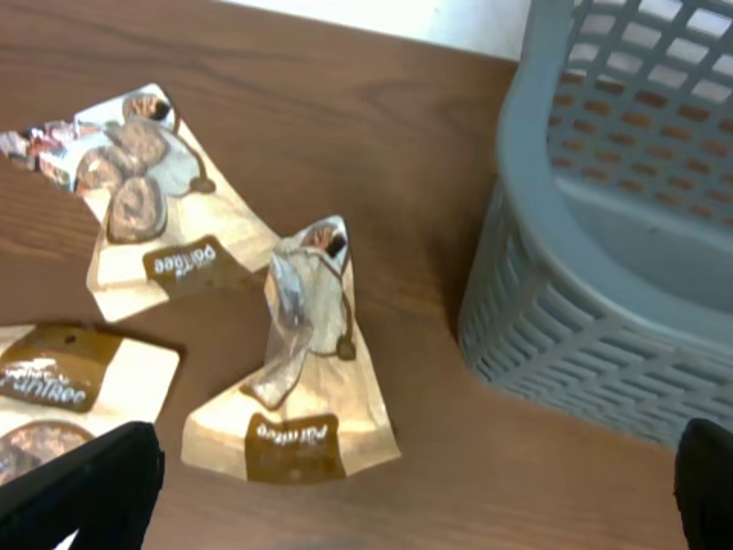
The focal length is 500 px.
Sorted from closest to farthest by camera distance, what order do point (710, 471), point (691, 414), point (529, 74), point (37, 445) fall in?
point (710, 471) → point (529, 74) → point (691, 414) → point (37, 445)

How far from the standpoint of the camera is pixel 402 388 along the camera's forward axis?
0.42 metres

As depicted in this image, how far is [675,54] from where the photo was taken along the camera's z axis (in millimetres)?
351

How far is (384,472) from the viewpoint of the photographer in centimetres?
38.9

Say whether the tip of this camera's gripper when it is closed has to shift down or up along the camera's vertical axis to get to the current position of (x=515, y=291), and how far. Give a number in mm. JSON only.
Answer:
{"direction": "up", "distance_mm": 26}

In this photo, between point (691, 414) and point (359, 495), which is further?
point (359, 495)

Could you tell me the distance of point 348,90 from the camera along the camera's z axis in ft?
1.81

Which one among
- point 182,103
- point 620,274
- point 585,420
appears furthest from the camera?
point 182,103

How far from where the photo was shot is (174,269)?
1.383ft

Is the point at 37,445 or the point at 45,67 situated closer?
the point at 37,445

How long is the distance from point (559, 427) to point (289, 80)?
446mm

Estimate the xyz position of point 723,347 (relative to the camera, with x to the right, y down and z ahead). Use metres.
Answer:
(0.114, 0.023, 0.151)

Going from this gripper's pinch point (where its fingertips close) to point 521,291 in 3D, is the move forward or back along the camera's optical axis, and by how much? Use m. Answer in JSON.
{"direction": "forward", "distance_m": 0.131}

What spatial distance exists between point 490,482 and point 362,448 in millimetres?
111

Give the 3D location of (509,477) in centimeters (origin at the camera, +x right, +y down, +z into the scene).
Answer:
(11.6, 16.5, 39.6)

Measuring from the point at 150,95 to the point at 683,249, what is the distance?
54.3 centimetres

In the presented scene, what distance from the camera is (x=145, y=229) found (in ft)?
1.38

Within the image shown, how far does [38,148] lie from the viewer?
1.405ft

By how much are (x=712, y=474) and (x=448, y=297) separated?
15.24 inches

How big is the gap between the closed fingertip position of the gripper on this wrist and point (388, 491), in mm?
319

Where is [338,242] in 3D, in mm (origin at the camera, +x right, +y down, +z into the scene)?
(-24, -29, 444)

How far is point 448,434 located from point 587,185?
27.4cm

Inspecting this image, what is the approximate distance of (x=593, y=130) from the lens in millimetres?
422

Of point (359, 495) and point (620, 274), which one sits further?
point (359, 495)

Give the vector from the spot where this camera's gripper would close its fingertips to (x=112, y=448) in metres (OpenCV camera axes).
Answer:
(-0.042, -0.009, -0.021)

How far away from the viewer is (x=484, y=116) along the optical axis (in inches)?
21.85

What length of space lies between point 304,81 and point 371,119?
0.09 meters
